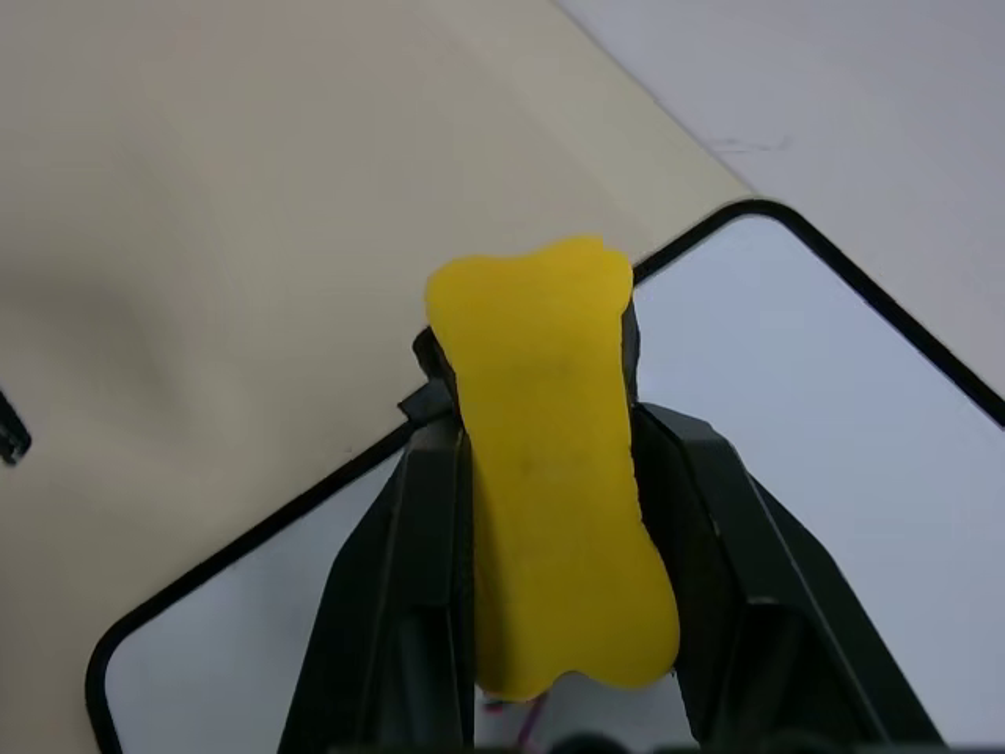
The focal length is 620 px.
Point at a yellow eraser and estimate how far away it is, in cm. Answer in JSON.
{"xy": [550, 456], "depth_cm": 8.2}
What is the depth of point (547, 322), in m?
0.09
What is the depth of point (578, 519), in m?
0.08
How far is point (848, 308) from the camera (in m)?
0.13
